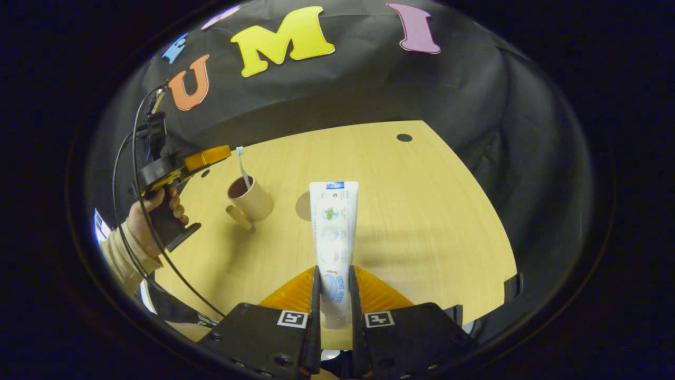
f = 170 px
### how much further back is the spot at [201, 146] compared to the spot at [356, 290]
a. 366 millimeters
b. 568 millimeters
b. 568 millimeters

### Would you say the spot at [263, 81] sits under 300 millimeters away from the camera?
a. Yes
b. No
b. No

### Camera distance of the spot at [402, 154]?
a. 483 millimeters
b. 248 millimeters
a. 483 millimeters

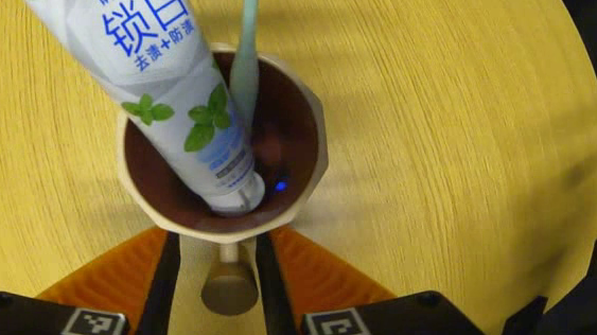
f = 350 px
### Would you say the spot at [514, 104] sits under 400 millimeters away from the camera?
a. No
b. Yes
b. Yes

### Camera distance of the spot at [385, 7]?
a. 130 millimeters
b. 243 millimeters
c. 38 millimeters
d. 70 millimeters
b. 243 millimeters

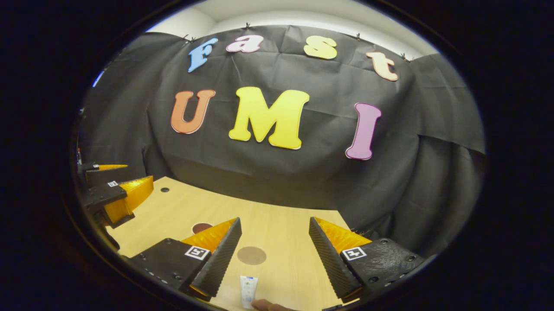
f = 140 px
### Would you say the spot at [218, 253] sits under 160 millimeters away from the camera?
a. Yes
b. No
a. Yes

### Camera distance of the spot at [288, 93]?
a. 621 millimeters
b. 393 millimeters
a. 621 millimeters

